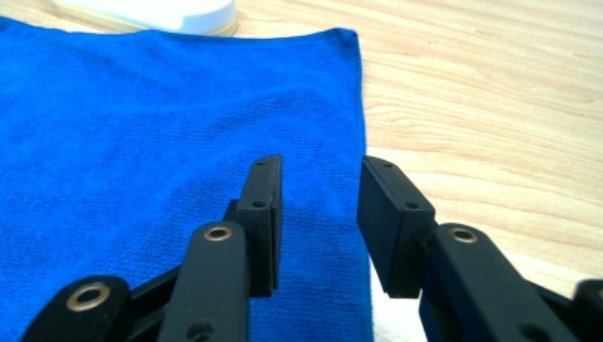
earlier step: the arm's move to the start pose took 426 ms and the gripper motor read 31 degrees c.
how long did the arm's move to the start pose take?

the move to the start pose took 426 ms.

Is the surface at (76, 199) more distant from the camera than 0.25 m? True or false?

false

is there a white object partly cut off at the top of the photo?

yes, part of a white object shows at the top edge.

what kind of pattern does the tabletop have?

the tabletop has a light wood grain pattern.

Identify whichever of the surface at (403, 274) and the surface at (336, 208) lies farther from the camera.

the surface at (336, 208)

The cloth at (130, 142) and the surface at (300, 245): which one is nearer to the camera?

the surface at (300, 245)

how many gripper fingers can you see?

there are two gripper fingers in view.

